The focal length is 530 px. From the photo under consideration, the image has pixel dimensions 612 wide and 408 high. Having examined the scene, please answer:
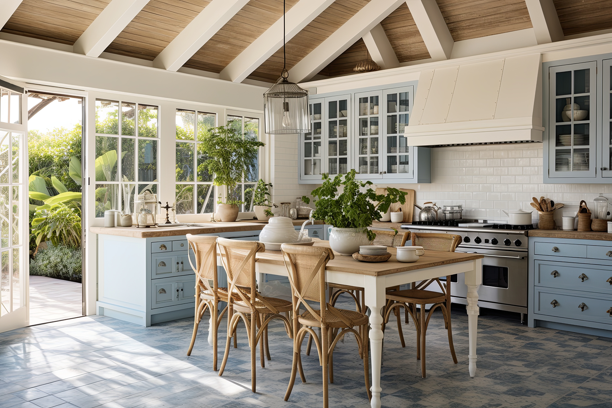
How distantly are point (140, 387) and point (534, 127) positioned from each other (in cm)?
423

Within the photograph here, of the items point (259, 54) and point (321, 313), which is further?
point (259, 54)

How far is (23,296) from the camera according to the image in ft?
17.0

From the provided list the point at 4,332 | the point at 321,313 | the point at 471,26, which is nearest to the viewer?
the point at 321,313

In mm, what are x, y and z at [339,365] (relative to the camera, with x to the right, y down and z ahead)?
(256, 1232, 4070)

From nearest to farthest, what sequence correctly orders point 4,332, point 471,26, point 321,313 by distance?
point 321,313 < point 4,332 < point 471,26

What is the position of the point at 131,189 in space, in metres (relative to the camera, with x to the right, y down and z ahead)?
(-1.96, -0.16, 6.00)

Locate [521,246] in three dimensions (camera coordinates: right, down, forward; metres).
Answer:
(2.14, 0.43, 5.30)

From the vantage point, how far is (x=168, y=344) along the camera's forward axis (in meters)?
4.62

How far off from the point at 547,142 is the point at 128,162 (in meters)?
4.48

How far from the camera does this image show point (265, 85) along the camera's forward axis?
7406 millimetres

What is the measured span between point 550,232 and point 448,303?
1696mm

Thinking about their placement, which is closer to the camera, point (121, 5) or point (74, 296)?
point (121, 5)

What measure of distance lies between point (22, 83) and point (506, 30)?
204 inches

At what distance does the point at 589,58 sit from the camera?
5219mm

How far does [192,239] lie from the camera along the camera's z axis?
4.12m

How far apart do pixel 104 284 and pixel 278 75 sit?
3.71m

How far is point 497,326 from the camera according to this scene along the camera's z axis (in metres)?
5.26

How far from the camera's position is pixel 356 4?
646 centimetres

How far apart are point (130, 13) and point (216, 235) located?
7.83 ft

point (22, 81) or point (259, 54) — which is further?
point (259, 54)

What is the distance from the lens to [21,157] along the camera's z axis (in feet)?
16.9

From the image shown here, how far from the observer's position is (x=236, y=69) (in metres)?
6.84
